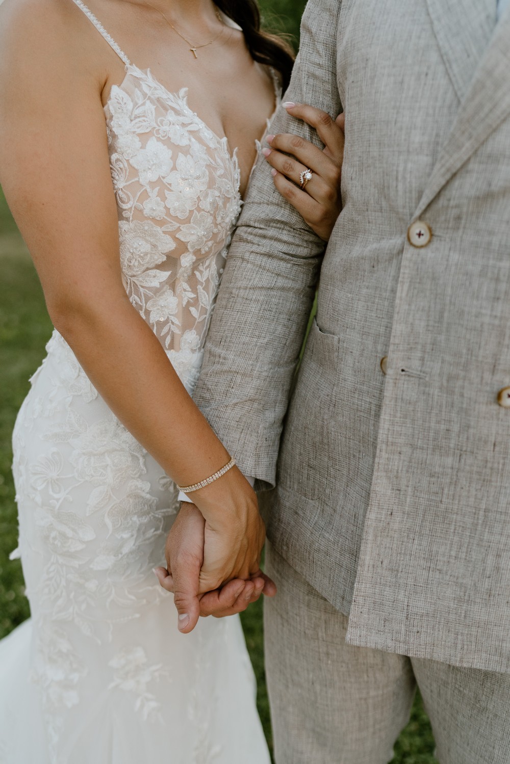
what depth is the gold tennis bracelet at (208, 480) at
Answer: About 1017 mm from the camera.
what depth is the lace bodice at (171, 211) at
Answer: About 1049 mm from the camera.
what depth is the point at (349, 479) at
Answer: About 986 mm from the camera.
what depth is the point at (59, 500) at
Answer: About 1128 mm from the camera.
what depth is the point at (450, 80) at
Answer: About 875 mm from the camera.
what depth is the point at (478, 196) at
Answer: About 860 mm from the camera.
